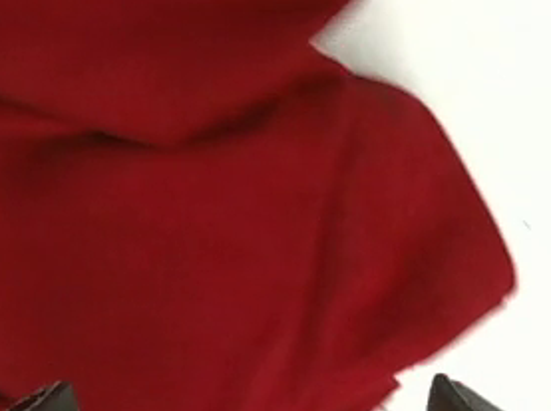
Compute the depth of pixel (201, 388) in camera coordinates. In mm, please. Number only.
222
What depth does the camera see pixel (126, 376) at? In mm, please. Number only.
213
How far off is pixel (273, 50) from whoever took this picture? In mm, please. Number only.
239
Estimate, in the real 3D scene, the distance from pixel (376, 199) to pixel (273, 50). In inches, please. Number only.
2
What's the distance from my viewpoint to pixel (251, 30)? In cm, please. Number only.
24
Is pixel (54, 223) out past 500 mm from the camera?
no
